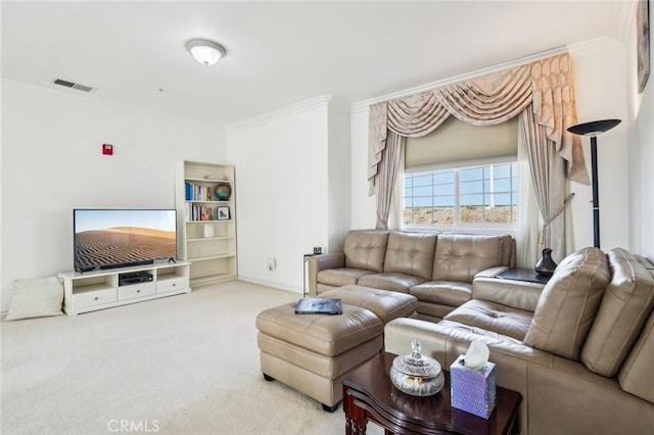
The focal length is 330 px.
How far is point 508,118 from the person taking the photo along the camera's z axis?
3266 mm

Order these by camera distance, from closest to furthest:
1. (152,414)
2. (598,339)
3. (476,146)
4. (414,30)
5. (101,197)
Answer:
(598,339) → (152,414) → (414,30) → (476,146) → (101,197)

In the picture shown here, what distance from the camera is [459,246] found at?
130 inches

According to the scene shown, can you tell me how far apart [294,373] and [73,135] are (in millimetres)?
4111

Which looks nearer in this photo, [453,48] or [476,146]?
[453,48]

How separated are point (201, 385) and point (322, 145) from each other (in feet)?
10.1

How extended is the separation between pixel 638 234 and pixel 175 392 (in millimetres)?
3339

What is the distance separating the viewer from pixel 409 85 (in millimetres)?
3865

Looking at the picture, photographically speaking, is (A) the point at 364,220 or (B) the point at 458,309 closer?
(B) the point at 458,309

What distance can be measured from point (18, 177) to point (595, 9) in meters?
5.69

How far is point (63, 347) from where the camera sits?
2760 mm

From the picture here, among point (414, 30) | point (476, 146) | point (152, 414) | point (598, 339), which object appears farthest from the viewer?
point (476, 146)

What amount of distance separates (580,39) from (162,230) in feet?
16.5

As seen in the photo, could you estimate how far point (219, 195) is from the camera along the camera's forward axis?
5309 millimetres

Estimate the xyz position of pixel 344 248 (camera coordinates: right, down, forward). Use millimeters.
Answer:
(224, 390, 4133)

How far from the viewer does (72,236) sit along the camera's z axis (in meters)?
4.07

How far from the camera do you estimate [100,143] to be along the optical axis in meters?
4.30

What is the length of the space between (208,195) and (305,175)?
1.71 m

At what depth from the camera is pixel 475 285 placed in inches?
97.0

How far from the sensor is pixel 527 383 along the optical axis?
122 centimetres

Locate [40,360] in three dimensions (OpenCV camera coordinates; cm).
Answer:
(-218, 109, 251)

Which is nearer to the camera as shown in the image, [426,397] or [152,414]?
[426,397]

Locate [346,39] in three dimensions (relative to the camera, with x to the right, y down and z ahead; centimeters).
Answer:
(17, -152, 281)
